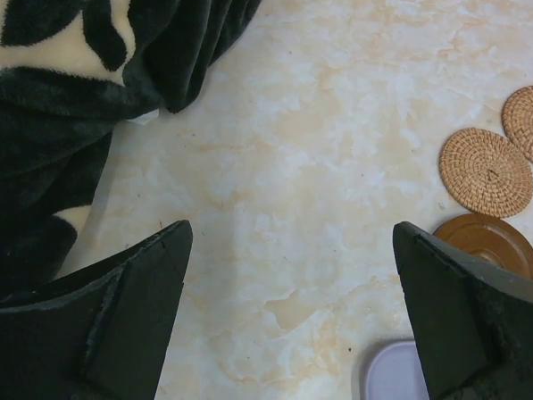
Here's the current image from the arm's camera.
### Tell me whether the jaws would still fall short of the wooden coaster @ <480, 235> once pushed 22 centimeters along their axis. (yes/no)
No.

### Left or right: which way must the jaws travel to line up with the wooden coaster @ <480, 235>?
Right.

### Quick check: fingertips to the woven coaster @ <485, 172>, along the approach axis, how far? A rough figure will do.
16 centimeters.

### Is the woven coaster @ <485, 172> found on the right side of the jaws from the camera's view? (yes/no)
Yes.

